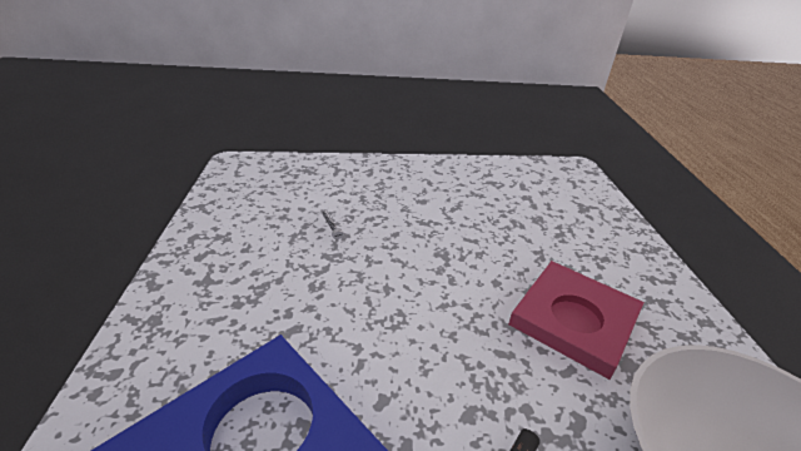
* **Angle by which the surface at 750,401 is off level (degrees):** 38
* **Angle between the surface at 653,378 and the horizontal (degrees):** 54
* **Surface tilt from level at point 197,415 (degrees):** 0
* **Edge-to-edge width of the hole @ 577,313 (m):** 0.033
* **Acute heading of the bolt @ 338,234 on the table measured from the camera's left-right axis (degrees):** 63
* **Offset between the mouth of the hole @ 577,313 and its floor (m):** 0.007
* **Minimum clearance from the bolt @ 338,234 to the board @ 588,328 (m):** 0.148
